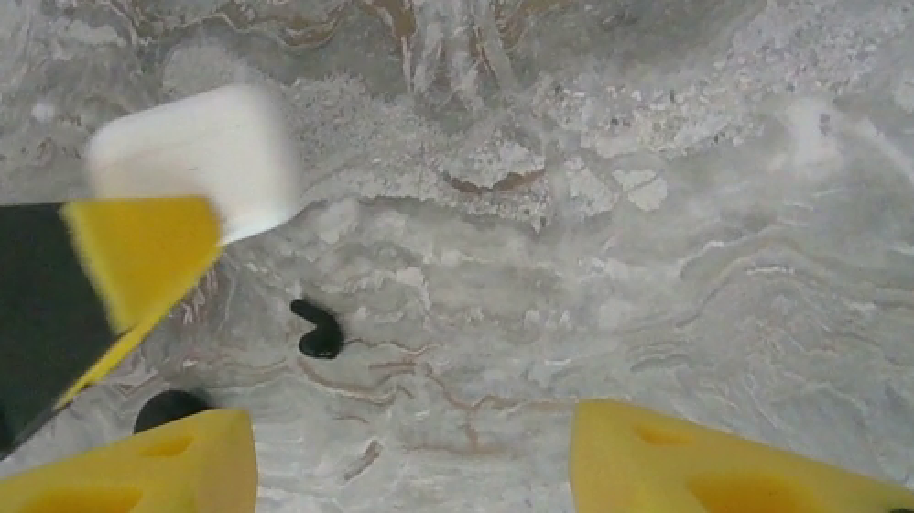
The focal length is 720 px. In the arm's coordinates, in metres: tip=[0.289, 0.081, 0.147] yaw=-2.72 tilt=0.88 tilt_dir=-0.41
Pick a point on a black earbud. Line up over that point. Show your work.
Black earbud: pixel (321, 332)
Going straight down, the gripper lands at: (720, 351)
Gap right in the picture ≈ -0.146 m
Gap up in the picture ≈ -0.001 m
Picture right, in the arm's axes = (cos(yaw), sin(yaw)) = (cos(-2.72), sin(-2.72)) = (-0.912, -0.409)
Picture up, in the arm's axes = (-sin(yaw), cos(yaw)) = (0.409, -0.912)
Move = gap right * picture right + gap up * picture up = -0.146 * (-0.912, -0.409) + (-0.001) * (0.409, -0.912) = (0.133, 0.061) m
New position = tip + move = (0.289, 0.081) + (0.133, 0.061) = (0.422, 0.142) m
Length of the move = sqrt(0.133^2 + 0.061^2) = 0.146 m
Lined up to begin with (within 0.02 m)? 0.146 >= 0.02, so no
